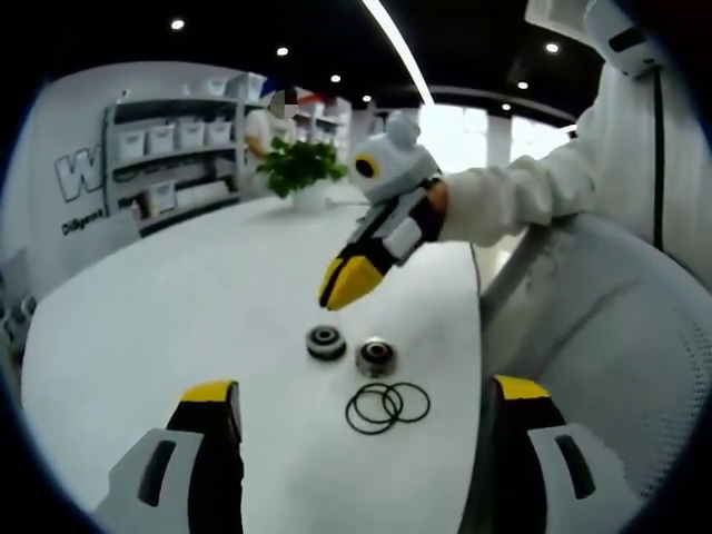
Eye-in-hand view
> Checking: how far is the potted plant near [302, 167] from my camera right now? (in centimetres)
Depth: 76.6 cm.
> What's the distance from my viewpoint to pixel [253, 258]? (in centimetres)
I'd estimate 47.2 cm.
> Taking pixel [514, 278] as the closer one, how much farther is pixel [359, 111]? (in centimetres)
Pixel [359, 111] sits 386.8 cm further back.
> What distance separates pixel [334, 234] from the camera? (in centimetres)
About 61.9 cm.
